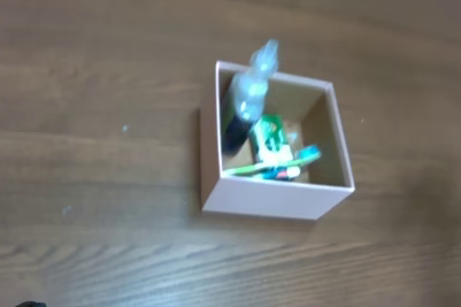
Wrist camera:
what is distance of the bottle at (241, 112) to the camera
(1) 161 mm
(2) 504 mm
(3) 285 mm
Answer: 2
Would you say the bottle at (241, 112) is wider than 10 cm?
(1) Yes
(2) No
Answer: 2
